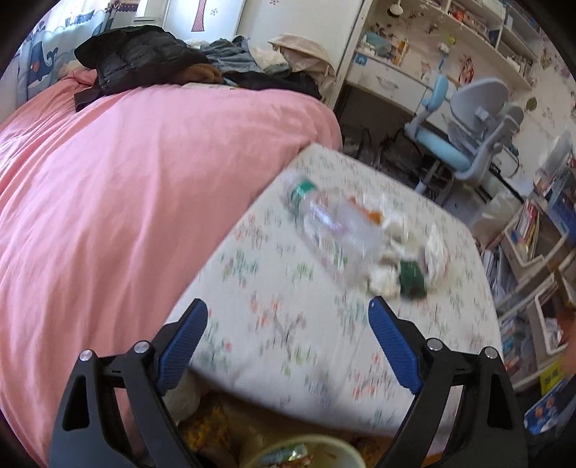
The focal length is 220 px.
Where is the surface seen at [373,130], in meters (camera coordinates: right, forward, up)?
(0.666, 1.482, 0.867)

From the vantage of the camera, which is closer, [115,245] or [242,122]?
[115,245]

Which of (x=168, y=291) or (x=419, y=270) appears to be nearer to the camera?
(x=168, y=291)

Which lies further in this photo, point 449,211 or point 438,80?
point 449,211

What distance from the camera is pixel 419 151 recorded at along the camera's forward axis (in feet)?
4.58

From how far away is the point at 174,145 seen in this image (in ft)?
0.85

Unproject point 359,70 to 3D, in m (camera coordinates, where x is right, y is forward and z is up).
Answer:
(0.378, 0.859, 0.902)

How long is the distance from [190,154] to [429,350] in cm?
31.1

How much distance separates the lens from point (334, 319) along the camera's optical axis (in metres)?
0.21

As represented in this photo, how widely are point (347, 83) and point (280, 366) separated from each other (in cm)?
127.8

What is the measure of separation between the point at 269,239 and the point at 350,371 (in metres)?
0.17

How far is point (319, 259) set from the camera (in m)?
0.26

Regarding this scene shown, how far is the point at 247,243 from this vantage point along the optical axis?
0.801ft

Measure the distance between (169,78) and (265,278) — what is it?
2.644ft

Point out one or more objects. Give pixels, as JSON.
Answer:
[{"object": "orange scrap", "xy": [374, 215]}]

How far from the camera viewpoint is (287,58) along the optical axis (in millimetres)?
800

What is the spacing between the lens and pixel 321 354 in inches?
7.12

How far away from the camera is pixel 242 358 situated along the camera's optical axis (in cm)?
16.0
